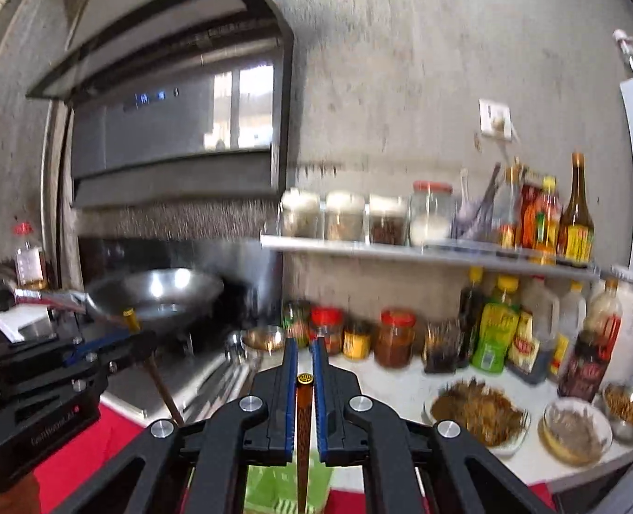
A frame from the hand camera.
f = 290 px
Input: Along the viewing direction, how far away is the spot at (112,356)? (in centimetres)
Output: Depth: 12.1 centimetres.
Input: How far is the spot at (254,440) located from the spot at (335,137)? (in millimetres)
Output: It comes to 680 millimetres.
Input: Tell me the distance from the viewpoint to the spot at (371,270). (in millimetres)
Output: It's 687 millimetres away.
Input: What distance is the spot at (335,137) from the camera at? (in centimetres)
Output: 64.7 centimetres from the camera.
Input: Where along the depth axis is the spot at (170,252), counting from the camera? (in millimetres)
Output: The camera is 802 millimetres from the spot at (170,252).
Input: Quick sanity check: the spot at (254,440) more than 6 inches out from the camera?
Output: no
